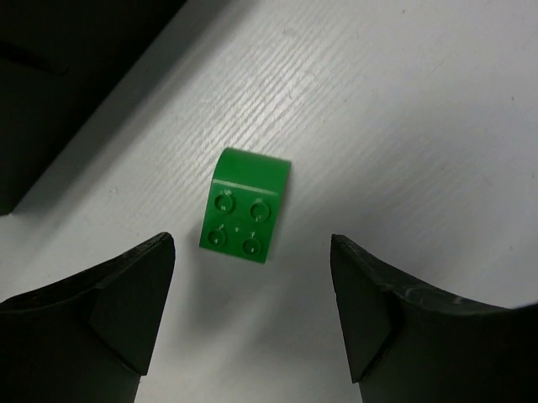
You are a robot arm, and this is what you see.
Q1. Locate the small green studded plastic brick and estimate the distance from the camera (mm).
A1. (x=246, y=215), 148 mm

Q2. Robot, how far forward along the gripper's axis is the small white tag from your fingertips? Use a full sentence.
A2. There isn't a small white tag in this view.

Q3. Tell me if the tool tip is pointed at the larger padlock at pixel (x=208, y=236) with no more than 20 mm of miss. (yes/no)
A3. I can't spot any larger padlock.

